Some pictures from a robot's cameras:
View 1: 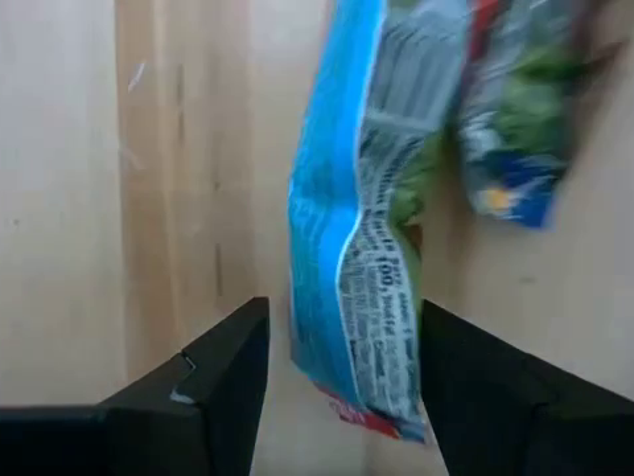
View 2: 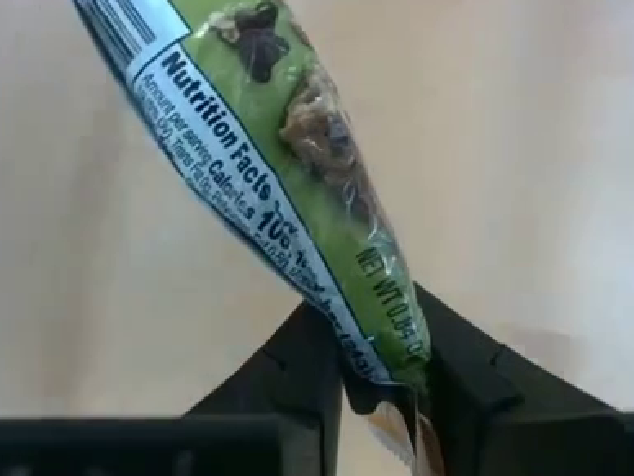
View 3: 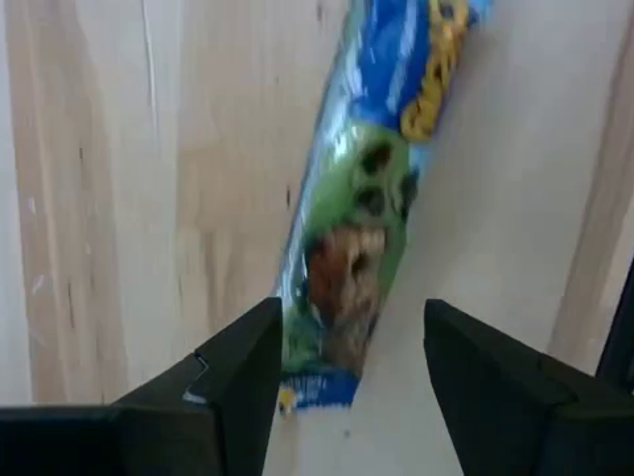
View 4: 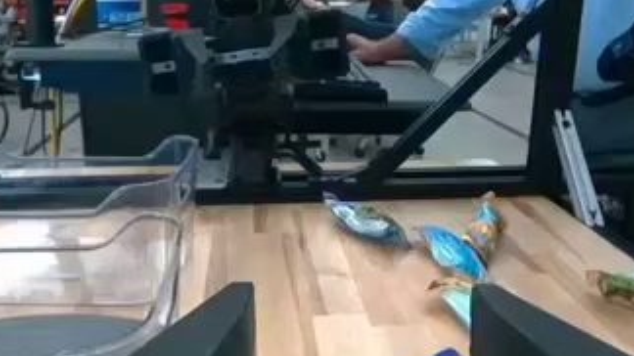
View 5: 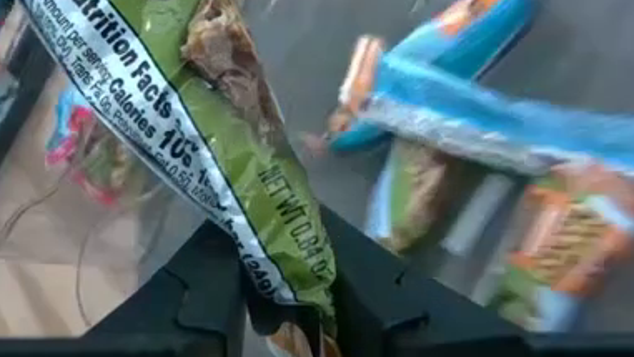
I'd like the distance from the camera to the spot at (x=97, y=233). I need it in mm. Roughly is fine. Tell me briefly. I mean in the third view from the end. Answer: 134 millimeters, roughly.
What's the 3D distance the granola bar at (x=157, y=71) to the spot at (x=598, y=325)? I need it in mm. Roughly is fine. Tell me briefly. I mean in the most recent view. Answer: Roughly 210 millimeters.
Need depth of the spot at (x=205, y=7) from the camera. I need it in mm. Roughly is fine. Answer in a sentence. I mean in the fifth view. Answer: It's about 78 millimeters away.
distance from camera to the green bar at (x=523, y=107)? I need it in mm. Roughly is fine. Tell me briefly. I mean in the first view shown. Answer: Estimated at 104 millimeters.
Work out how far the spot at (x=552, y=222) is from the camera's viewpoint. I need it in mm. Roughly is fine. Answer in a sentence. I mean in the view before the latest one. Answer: I'd say 665 millimeters.
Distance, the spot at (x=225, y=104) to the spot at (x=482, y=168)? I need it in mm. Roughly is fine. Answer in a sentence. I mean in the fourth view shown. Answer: That's roughly 328 millimeters.
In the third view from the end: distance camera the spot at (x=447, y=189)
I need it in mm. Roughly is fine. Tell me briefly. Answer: 138 millimeters, roughly.
